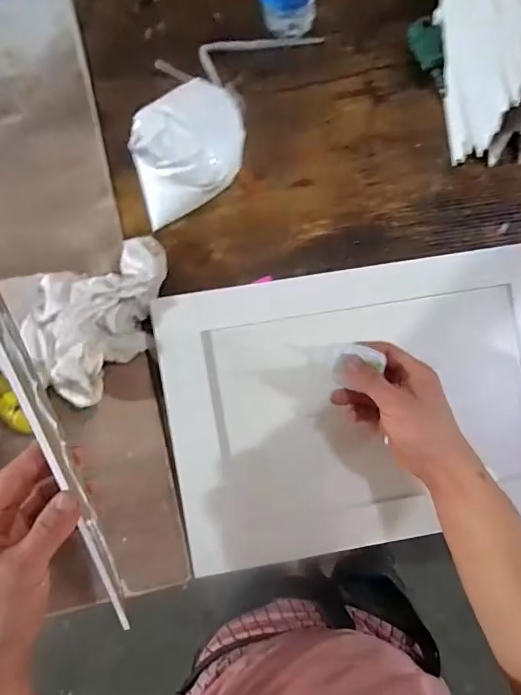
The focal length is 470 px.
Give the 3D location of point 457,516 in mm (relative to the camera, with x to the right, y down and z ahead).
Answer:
(171, 146, 372)

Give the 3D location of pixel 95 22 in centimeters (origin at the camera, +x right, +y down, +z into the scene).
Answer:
(-17.7, -35.2, 61.8)

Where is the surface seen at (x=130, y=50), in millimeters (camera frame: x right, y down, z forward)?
(-140, -324, 615)

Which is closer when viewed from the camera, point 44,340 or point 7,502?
point 7,502

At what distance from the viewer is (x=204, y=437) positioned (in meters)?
0.481

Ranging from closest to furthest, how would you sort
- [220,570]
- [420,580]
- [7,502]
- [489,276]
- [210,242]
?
1. [7,502]
2. [220,570]
3. [489,276]
4. [210,242]
5. [420,580]

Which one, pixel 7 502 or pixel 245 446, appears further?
pixel 245 446

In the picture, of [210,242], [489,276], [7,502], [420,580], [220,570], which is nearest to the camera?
[7,502]

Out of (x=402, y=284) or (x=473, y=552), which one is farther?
(x=402, y=284)

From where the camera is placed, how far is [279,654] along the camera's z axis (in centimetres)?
42.1

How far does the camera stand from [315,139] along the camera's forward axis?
0.562 meters

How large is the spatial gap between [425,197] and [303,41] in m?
0.224

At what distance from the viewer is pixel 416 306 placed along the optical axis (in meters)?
0.509

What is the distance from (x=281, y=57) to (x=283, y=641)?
0.643 meters

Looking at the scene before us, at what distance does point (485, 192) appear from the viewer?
0.548 metres

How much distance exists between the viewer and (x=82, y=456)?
1.642 ft

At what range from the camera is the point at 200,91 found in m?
0.539

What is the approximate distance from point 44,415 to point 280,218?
336mm

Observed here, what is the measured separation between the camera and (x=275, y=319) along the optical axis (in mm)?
516

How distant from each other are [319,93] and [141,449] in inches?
17.46

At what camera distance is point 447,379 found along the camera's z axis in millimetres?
506

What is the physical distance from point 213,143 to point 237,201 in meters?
0.062

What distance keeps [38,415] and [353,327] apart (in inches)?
12.76
